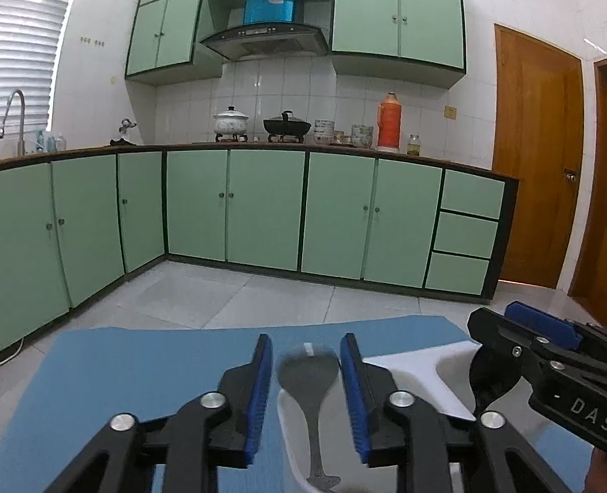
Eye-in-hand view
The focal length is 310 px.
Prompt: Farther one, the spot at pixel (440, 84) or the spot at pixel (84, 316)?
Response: the spot at pixel (440, 84)

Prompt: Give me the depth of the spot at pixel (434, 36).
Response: 4.2 feet

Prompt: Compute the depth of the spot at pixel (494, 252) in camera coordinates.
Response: 4.8 feet

